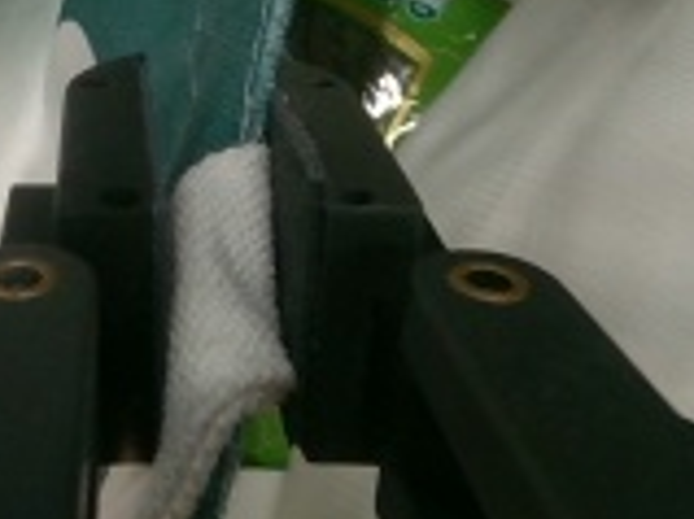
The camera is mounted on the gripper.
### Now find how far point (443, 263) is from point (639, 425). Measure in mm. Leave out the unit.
21

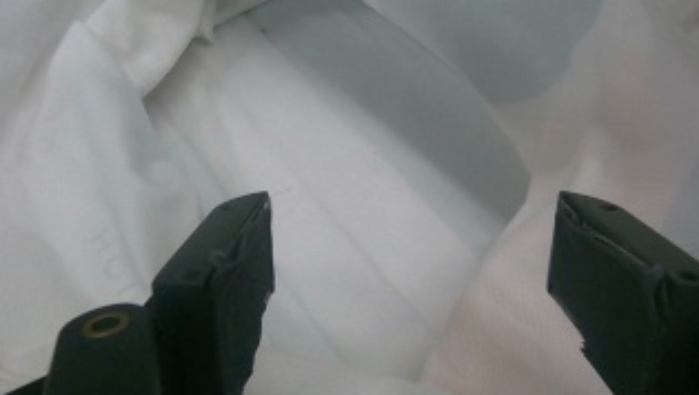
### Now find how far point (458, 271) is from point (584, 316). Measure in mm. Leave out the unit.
111

